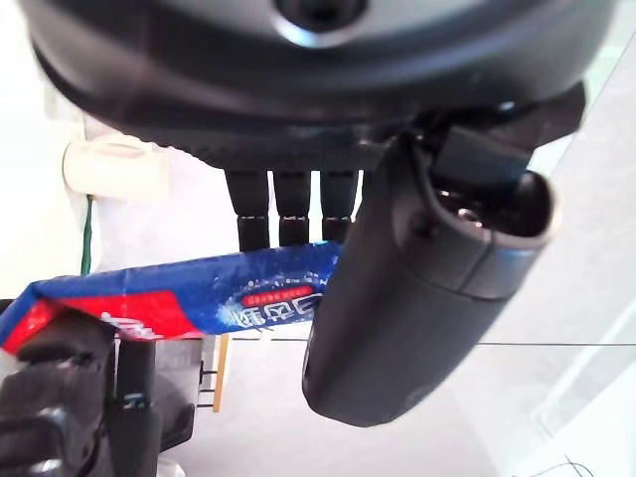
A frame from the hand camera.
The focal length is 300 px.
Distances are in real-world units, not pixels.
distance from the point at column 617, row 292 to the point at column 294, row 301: 36.5 in.
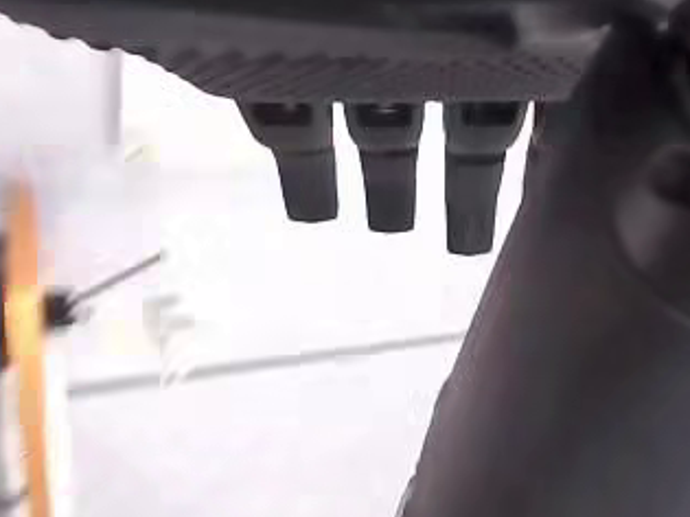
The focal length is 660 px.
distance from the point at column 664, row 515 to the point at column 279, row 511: 27.4 in.
